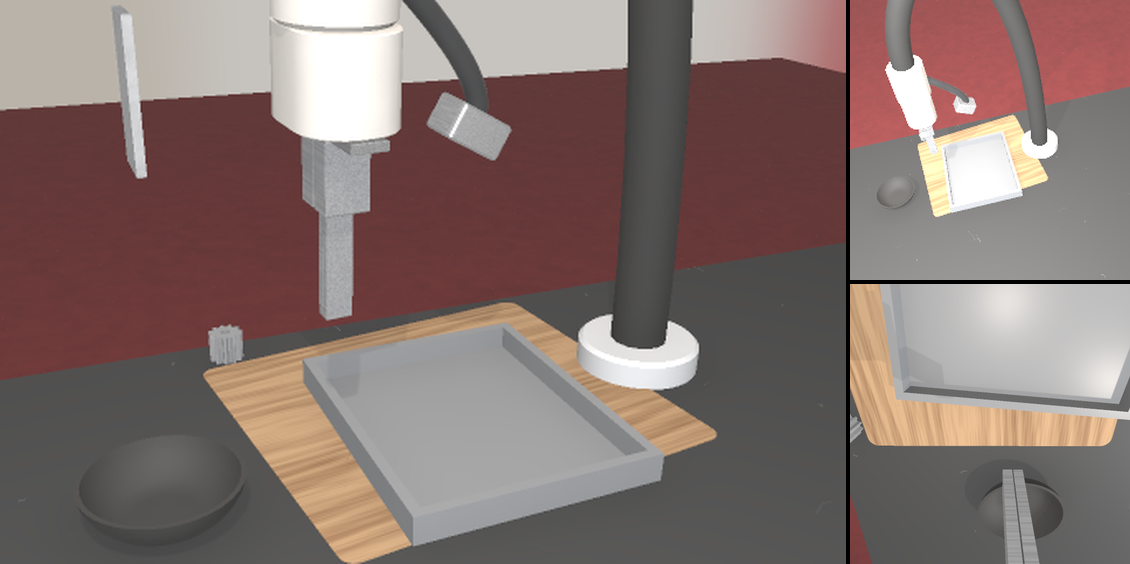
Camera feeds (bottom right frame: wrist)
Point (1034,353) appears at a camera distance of 17.7 centimetres.
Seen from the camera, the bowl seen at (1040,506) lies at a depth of 26.0 centimetres.
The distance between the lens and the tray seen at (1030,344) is 17.4 centimetres.
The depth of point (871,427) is 22.2 centimetres.
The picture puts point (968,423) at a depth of 21.5 centimetres.
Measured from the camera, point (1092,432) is 21.4 centimetres away.
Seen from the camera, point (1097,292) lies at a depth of 15.5 centimetres.
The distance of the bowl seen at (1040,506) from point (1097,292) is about 21.8 centimetres.
